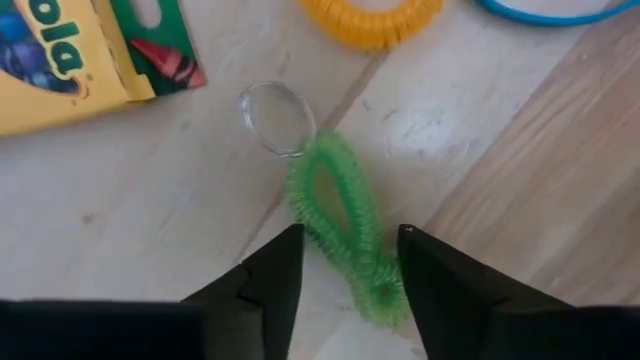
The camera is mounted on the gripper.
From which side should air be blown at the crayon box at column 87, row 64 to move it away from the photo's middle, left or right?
right
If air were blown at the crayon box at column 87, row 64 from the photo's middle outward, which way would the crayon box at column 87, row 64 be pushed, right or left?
left
